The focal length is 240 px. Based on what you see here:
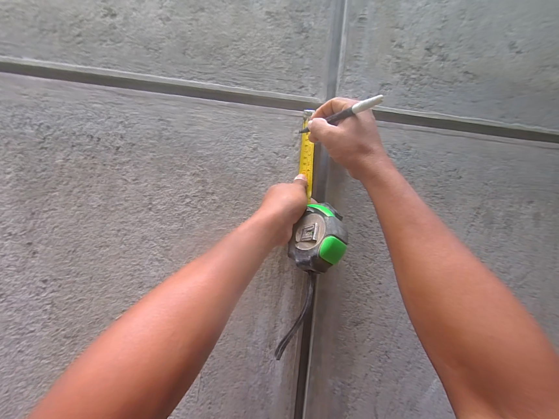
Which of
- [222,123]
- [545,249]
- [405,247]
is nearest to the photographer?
[405,247]

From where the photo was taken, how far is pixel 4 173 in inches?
13.87

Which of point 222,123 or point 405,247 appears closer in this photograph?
point 405,247

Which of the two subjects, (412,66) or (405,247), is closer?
(405,247)

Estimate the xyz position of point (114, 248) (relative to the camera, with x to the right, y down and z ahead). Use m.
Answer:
(-0.257, 0.060, 0.367)

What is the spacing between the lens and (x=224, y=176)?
0.382 meters

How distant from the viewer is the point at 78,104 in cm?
36.4

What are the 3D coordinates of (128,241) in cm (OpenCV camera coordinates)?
(-23.6, 4.9, 36.9)

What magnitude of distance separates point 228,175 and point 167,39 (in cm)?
23.5

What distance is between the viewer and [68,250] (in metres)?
0.361

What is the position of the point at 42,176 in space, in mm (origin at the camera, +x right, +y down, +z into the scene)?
(-360, -50, 357)

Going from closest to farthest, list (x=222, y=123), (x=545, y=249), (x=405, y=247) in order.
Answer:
(x=405, y=247) → (x=222, y=123) → (x=545, y=249)

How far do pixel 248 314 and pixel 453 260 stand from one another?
29.5cm

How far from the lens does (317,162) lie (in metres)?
0.391

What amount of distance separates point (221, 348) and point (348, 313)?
216 millimetres

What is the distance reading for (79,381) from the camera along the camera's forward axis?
0.460 ft

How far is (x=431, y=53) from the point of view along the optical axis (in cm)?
40.0

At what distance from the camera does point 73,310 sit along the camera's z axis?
0.362m

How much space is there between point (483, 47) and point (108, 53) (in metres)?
0.619

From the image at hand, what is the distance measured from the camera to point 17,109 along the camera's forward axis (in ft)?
1.169

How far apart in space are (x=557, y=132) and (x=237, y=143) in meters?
0.546

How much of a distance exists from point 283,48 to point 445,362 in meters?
0.457
